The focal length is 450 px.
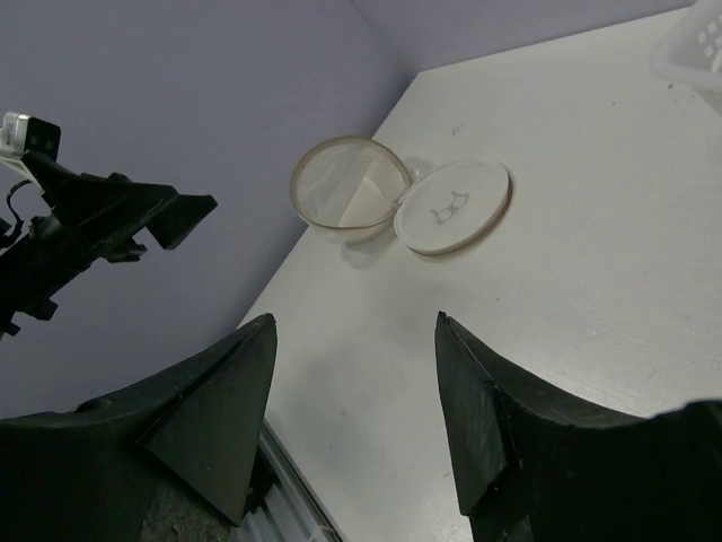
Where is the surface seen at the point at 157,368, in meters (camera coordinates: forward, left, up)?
(0.818, 0.395, -0.185)

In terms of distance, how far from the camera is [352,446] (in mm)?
484

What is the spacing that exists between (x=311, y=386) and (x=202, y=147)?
0.472 metres

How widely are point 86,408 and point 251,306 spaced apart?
0.837 meters

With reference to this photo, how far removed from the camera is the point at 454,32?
2.563 ft

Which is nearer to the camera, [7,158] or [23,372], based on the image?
[7,158]

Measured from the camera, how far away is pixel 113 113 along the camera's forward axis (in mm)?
700

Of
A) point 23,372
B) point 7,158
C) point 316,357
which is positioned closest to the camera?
point 7,158

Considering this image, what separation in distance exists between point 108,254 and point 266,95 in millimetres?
532

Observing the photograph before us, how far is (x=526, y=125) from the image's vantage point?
0.587 m

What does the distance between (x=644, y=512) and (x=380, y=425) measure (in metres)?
0.458

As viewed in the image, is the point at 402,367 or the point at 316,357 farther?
the point at 316,357

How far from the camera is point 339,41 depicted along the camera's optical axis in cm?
87.7

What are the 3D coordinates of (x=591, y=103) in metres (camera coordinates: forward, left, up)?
(0.526, -0.265, 0.198)

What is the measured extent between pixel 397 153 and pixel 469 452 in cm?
73.8

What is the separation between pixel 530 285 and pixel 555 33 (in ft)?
1.448

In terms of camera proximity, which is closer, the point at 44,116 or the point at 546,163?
the point at 546,163

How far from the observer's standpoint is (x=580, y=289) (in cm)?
40.3

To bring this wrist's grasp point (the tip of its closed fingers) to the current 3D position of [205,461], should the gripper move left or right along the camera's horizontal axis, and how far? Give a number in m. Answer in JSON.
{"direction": "left", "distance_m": 0.027}

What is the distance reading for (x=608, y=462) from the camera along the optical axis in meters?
0.045

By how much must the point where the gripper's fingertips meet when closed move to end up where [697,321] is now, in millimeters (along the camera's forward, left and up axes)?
(176, -248, -20)

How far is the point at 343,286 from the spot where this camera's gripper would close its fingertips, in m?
0.523

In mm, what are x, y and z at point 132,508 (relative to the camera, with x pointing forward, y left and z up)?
(65, 35, -35)

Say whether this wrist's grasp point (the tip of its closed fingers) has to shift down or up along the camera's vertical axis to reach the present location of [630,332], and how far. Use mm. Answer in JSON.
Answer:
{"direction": "down", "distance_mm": 32}

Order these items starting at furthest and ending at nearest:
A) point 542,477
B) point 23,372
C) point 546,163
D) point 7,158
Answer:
1. point 23,372
2. point 546,163
3. point 7,158
4. point 542,477

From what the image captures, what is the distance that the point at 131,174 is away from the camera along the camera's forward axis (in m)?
0.731

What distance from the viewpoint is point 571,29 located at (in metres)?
0.634
